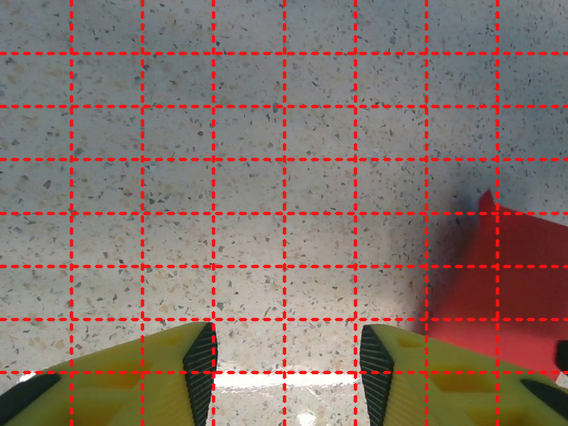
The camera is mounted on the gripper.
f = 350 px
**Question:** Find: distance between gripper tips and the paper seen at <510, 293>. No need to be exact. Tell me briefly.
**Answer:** 18 centimeters away.

